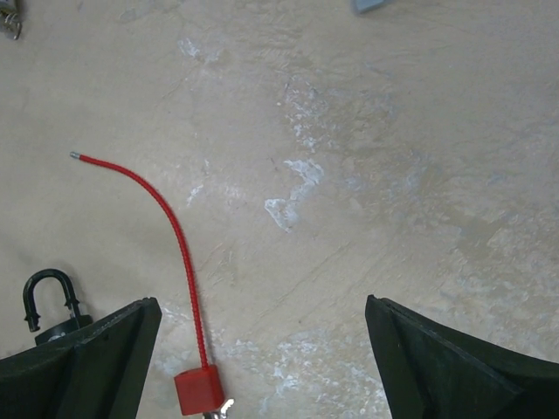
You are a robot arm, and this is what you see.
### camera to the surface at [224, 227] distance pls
31.9 centimeters

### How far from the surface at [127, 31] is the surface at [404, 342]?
37.6 centimeters

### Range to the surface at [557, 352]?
25.3 centimeters

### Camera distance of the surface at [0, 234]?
38.2 centimeters

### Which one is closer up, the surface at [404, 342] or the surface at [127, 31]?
the surface at [404, 342]

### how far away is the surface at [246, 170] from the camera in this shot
31.9 centimeters

